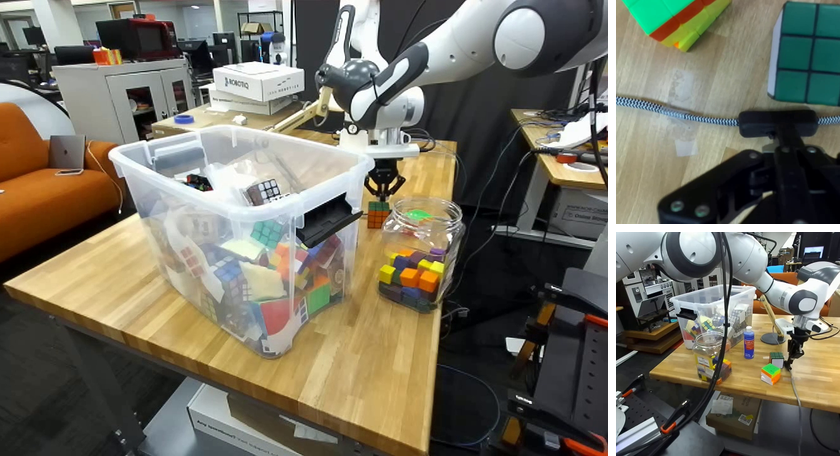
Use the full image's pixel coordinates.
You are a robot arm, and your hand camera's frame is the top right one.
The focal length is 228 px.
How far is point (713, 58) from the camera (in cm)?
18.1
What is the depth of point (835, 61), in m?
0.12
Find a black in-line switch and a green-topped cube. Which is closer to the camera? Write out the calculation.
Black in-line switch: pixel (756, 124), depth ≈ 16.7 cm
Green-topped cube: pixel (829, 55), depth ≈ 12.4 cm
Compare the depths: 12.4 < 16.7
Closer: green-topped cube
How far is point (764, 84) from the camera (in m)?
0.18
